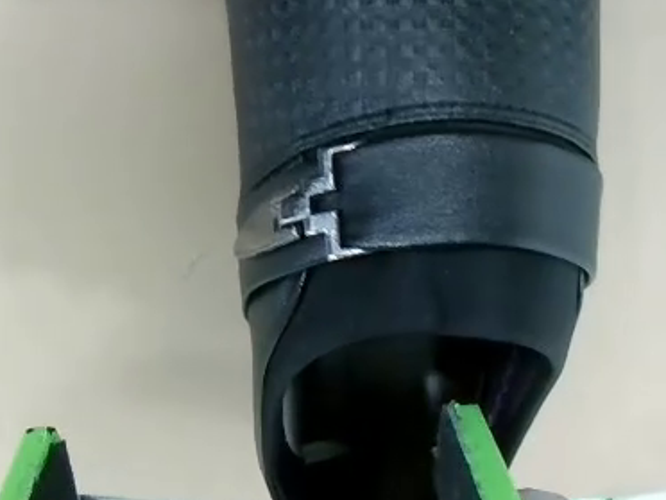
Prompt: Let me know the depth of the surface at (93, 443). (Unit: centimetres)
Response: ~25.8 cm

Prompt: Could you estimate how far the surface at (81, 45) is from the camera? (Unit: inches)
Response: ~7.4 in

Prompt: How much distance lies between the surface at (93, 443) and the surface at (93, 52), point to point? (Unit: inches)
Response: ~6.5 in

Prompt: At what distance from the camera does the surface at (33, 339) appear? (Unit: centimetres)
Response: ~23.6 cm

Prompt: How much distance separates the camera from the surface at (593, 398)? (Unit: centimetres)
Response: ~24.4 cm

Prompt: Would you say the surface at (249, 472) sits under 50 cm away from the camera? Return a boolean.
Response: True

